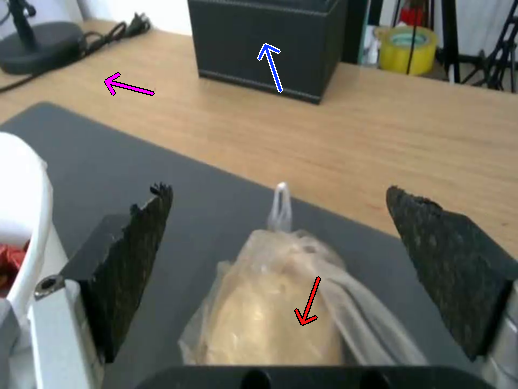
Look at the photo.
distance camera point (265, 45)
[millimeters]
About 333 millimetres.
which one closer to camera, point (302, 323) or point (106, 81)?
Point (302, 323).
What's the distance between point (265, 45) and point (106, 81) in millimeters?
About 276 millimetres.
